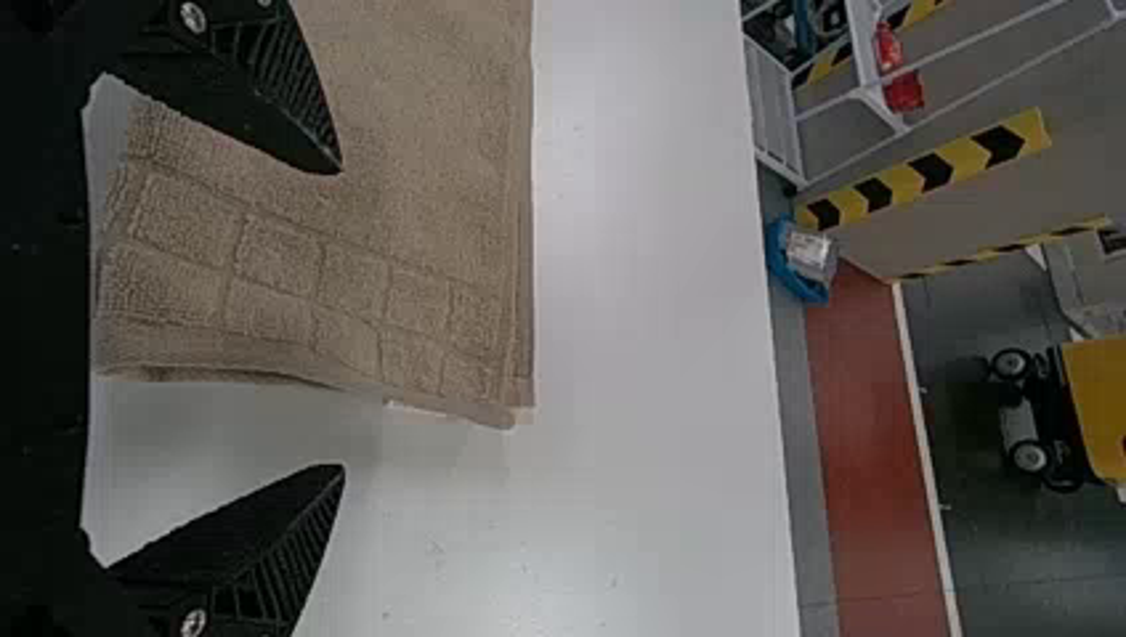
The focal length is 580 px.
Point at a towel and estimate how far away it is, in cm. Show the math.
Pixel: (341, 282)
Edge pixels: (104, 213), (529, 213)
Size in the image = 529 − 104 = 425 px
Physical size ≈ 17.3 cm
Depth = focal length × physical size ÷ size in the image = 580 × 17.3 ÷ 425 = 23.6 cm
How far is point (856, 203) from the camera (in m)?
2.099
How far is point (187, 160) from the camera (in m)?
0.199
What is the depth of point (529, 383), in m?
0.273
